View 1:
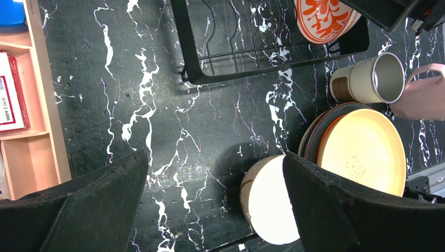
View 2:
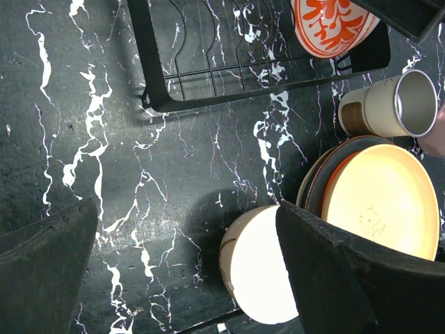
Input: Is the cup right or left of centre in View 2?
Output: right
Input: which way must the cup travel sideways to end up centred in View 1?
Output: left
